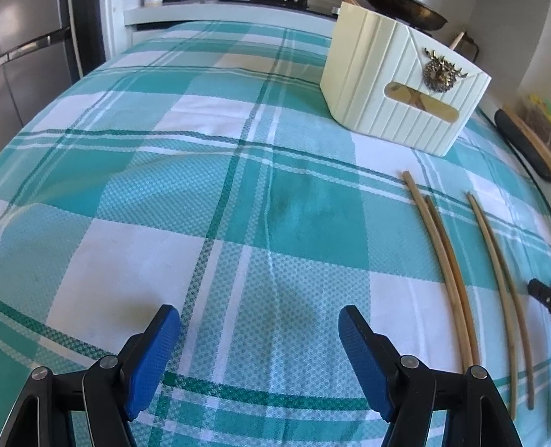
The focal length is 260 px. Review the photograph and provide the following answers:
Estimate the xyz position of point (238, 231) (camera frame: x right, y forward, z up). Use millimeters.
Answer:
(-21, 150, -5)

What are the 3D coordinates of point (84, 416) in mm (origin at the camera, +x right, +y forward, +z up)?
(-88, 71, -90)

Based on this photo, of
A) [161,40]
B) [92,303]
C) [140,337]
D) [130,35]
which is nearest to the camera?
[140,337]

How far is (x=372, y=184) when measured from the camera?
0.200 m

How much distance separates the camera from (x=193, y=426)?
0.276ft

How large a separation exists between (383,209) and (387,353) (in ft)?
0.425

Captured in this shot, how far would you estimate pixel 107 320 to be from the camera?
0.341 feet

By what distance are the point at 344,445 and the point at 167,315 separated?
105mm

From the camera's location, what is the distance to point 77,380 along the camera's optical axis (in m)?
0.055

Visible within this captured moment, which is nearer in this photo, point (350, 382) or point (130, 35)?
point (350, 382)

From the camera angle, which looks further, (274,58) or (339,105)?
(274,58)

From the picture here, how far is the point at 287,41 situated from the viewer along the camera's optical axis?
1.463 ft

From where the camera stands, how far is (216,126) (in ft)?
0.690

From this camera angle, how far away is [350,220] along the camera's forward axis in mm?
172

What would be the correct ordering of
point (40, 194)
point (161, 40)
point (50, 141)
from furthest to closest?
1. point (161, 40)
2. point (50, 141)
3. point (40, 194)

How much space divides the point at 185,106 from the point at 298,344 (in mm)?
226

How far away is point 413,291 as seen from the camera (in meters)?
0.147

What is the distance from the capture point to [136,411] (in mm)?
54

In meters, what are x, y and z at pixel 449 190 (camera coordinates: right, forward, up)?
(0.181, 0.226, 0.037)

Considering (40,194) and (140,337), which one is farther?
(40,194)

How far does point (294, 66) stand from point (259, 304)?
352 millimetres

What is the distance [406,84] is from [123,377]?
280 mm

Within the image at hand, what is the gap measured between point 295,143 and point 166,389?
0.197 metres
